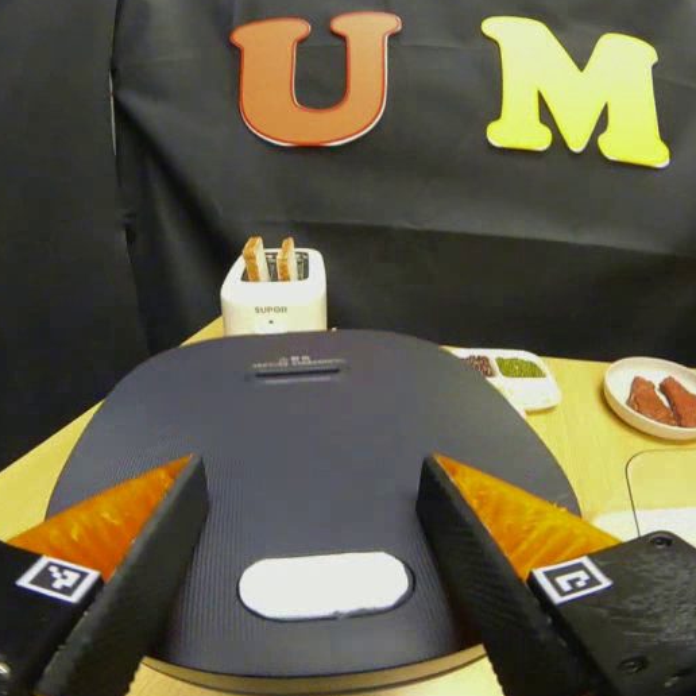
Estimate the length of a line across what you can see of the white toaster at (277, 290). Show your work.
True size: about 11.7 cm
Opposite edges: (222, 294), (327, 288)
Apparent size = sqrt((327 - 222)^2 + (294 - 288)^2) = 105 px
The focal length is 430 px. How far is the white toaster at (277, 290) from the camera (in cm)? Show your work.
Depth = focal length * true size / apparent size = 430 * 11.7 / 105 = 47.9 cm
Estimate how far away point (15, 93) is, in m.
0.539
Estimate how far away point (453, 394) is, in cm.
20.8
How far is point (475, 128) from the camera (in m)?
0.610
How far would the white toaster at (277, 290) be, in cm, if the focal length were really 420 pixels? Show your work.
Depth = focal length * true size / apparent size = 420 * 11.7 / 105 = 46.8 cm
